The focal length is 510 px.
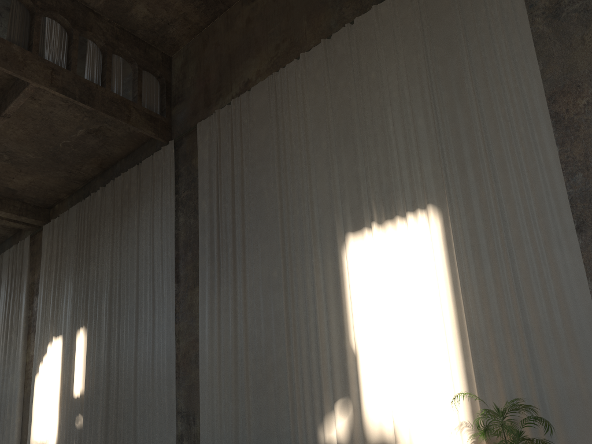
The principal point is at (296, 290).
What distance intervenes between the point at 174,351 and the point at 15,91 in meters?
7.03

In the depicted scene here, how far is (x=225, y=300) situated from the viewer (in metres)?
11.0

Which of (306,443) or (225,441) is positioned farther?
(225,441)

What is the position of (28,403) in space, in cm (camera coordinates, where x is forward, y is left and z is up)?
(1698, 894, -378)

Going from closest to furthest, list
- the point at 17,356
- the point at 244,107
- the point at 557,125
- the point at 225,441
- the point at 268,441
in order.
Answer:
the point at 557,125
the point at 268,441
the point at 225,441
the point at 244,107
the point at 17,356

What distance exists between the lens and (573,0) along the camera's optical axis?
7306 mm

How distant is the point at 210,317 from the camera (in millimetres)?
11218

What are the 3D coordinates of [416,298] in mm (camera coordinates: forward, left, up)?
(8064, -1913, -116)

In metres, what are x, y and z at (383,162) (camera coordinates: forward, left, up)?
(8.84, -1.52, 2.23)

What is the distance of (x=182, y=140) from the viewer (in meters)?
13.4

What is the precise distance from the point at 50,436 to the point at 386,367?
38.7 ft

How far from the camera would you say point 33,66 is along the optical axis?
439 inches

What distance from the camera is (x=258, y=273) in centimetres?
1046

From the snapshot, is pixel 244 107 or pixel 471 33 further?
pixel 244 107

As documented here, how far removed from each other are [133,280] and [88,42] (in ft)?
20.0

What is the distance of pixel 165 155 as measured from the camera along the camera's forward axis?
1357 centimetres

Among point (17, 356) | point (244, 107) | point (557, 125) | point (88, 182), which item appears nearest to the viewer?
point (557, 125)

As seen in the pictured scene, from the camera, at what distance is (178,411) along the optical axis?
11714 millimetres

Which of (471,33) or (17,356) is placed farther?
(17,356)

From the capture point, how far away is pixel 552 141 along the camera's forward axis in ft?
23.1

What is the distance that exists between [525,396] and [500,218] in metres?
2.51

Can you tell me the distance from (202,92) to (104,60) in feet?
8.24

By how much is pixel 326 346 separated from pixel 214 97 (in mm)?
7398
